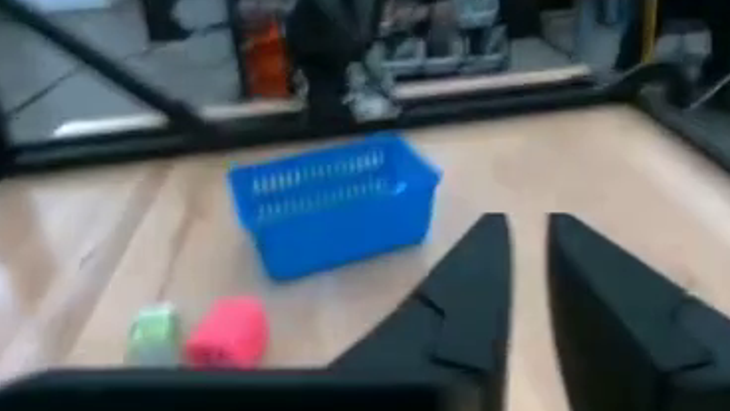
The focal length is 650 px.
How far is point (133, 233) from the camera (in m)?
0.56
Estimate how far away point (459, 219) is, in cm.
55.1
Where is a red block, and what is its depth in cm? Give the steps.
Position in the image: (225, 344)
Opposite edges: (193, 332), (266, 332)
Size in the image = 266 − 193 = 73 px
Actual size ≈ 4.3 cm
Depth = focal length × actual size / size in the image = 650 × 4.3 / 73 = 38.3 cm
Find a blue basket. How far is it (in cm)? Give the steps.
Position in the image: (330, 221)
Opposite edges: (245, 227), (437, 183)
Size in the image = √((437 − 245)² + (227 − 183)²) = 197 px
Actual size ≈ 14.3 cm
Depth = focal length × actual size / size in the image = 650 × 14.3 / 197 = 47.2 cm
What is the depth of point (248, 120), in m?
0.75
